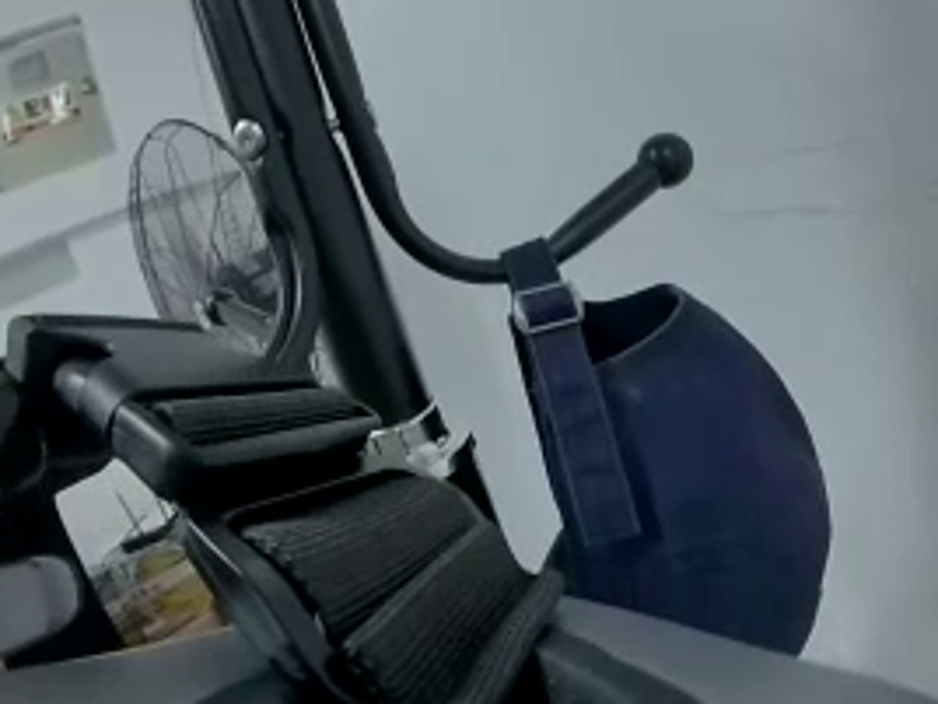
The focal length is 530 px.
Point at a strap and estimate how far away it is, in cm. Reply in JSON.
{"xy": [551, 313], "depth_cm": 18.1}
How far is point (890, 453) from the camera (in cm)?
40.7
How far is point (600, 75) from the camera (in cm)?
55.4
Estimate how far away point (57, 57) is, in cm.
165.2
